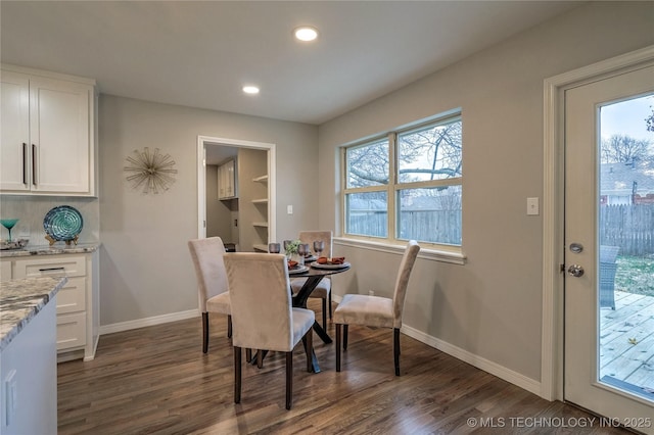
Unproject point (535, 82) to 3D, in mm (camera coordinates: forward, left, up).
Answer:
(2121, -1375, 891)

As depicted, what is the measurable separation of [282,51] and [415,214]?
192cm

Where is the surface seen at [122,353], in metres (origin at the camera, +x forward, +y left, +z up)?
(2.78, 1.77, -1.18)

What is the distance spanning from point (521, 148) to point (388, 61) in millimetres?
1213

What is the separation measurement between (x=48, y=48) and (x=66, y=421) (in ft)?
8.33

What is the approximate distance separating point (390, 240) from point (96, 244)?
2876mm

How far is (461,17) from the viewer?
2.02 metres

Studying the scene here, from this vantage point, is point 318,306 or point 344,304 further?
point 318,306

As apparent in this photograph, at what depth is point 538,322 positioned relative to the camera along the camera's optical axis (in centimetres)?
212

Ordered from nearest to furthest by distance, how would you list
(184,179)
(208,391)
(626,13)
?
(626,13), (208,391), (184,179)

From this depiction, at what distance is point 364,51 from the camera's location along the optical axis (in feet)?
7.97

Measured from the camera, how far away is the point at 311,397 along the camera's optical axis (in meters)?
2.09

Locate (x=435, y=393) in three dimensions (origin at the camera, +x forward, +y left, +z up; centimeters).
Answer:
(214, -72, -117)

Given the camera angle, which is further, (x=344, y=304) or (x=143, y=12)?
(x=344, y=304)

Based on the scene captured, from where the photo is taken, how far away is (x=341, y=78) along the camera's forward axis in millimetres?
2932

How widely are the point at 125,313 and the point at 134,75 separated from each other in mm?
2350

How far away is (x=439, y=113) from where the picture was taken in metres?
2.82

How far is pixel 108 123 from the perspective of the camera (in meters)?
3.27

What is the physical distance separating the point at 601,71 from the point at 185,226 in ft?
12.4

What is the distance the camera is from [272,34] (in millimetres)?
2201

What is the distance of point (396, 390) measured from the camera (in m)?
2.17

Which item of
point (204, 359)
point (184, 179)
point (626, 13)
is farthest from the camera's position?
point (184, 179)

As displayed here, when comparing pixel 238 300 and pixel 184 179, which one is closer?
pixel 238 300
